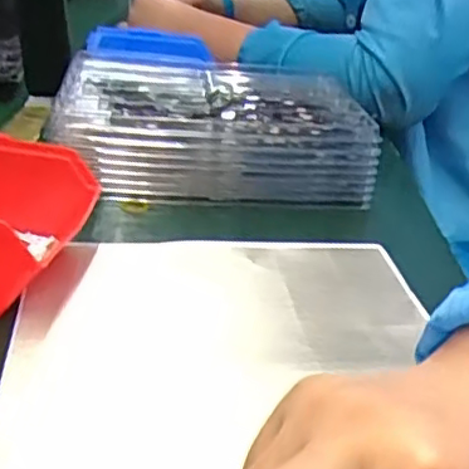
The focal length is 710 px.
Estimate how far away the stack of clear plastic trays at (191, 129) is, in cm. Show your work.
Edge pixels: (48, 118), (381, 152)
Physical span ~ 31.0 cm
Apparent span = sqrt((381 - 48)**2 + (152 - 118)**2) = 335 px
Distance from the camera = focal length * physical span / apparent span = 710 * 31.0 / 335 = 65.7 cm
